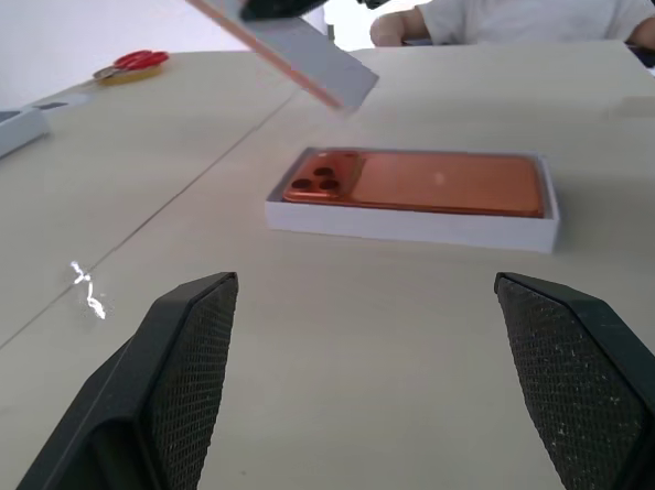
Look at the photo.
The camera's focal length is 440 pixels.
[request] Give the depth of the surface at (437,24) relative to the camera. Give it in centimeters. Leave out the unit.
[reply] 109.3
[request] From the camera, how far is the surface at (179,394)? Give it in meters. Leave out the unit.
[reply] 0.067
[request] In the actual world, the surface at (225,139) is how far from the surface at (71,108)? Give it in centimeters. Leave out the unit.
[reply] 31.6
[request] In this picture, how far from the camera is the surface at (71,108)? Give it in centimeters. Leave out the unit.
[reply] 60.7
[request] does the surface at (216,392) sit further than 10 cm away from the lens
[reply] No
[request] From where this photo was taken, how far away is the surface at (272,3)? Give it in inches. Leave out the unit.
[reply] 8.7
